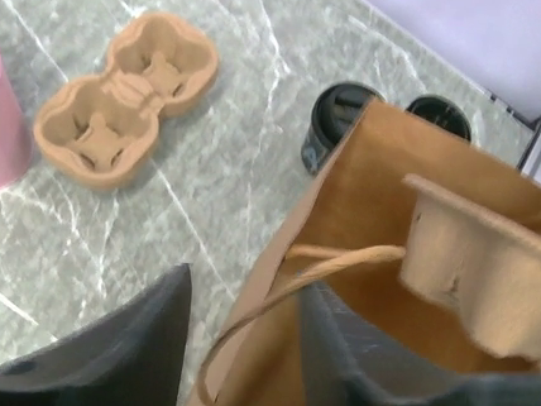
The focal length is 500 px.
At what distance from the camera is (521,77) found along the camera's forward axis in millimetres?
713

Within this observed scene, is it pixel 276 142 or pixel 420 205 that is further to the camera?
pixel 276 142

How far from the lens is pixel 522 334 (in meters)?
0.17

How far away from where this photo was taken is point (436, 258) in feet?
0.67

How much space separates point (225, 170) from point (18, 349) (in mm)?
278

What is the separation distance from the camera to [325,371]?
7.6cm

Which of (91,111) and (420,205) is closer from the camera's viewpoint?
(420,205)

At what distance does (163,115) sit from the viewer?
0.52 metres

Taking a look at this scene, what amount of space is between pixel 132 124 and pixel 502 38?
1.682 ft

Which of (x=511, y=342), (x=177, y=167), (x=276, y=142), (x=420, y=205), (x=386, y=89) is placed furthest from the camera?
(x=386, y=89)

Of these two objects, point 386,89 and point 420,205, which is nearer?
point 420,205

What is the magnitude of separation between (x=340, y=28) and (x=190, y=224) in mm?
359

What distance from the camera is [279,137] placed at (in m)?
0.60

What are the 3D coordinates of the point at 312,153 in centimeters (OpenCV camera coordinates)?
(4.6, -5.3, 54.5)

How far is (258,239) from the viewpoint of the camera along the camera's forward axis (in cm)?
54.5

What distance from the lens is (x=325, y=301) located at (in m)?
0.12

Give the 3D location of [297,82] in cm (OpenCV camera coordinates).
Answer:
(3.4, -15.3, 63.8)

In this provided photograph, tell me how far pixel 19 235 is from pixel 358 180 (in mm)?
351

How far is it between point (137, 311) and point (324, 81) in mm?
583

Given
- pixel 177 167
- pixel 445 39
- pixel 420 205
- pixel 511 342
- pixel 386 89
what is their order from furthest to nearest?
1. pixel 445 39
2. pixel 386 89
3. pixel 177 167
4. pixel 420 205
5. pixel 511 342

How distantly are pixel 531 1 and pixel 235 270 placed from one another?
1.636 feet

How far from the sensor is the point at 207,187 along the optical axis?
552mm

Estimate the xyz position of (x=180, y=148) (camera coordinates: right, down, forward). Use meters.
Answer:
(-0.102, -0.061, 0.561)
